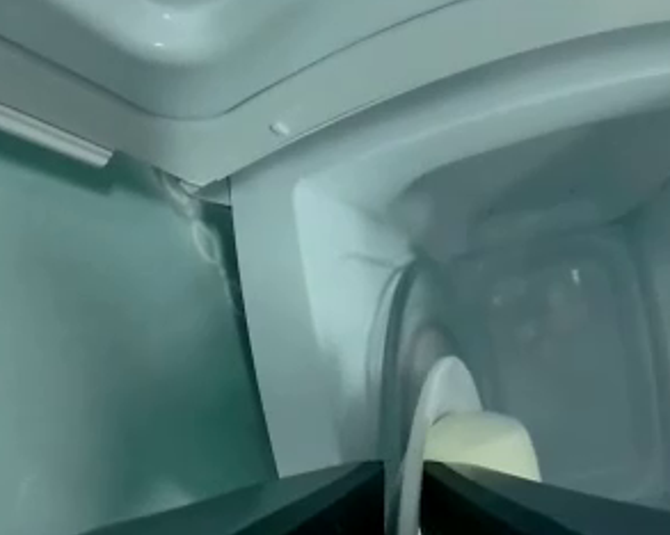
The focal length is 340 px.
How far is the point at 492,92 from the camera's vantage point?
0.083 meters

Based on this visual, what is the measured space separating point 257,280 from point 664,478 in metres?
0.371

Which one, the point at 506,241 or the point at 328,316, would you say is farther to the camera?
the point at 506,241

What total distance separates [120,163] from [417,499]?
0.494ft

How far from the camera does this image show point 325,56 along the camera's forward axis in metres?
0.075

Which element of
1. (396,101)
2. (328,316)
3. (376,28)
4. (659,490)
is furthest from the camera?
(659,490)

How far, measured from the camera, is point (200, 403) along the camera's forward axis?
0.397 feet

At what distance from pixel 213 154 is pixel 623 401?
35.0cm

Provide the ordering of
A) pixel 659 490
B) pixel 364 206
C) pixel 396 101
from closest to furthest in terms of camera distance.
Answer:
pixel 396 101, pixel 364 206, pixel 659 490

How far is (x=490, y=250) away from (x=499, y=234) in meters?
0.022

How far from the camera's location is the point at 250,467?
12.6 cm

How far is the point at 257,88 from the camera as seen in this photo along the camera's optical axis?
0.083m

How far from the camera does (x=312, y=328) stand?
10.9 centimetres

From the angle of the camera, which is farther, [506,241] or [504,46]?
[506,241]

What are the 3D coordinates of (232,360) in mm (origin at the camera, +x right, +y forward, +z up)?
(-42, 137, -37)

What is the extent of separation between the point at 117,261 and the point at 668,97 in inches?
7.10

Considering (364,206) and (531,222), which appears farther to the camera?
(531,222)

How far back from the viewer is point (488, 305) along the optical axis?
0.294 m

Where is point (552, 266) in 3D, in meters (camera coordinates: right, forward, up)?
(0.192, 0.269, 0.004)

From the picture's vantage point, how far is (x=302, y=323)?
0.361 ft

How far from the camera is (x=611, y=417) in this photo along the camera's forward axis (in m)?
0.230

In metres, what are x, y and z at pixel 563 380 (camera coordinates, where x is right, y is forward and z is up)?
(0.204, 0.257, -0.102)

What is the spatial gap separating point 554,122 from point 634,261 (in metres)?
0.244
